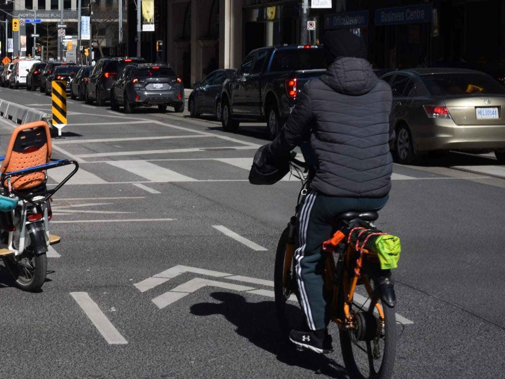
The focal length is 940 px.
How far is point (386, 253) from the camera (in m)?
4.203
